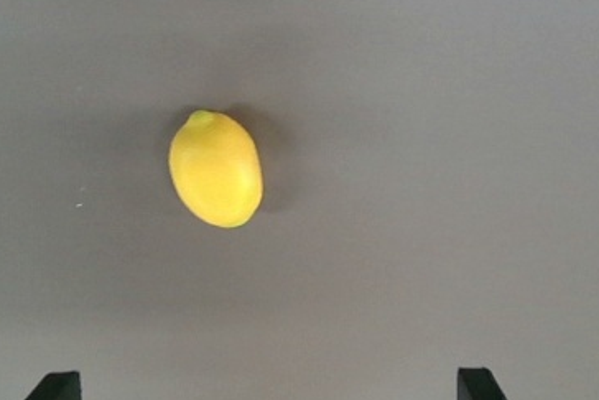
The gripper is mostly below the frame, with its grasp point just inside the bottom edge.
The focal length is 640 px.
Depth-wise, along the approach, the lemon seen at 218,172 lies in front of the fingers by 28.5 centimeters.
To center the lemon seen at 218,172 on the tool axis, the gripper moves 5.2 centimeters left and 1.1 centimeters up.
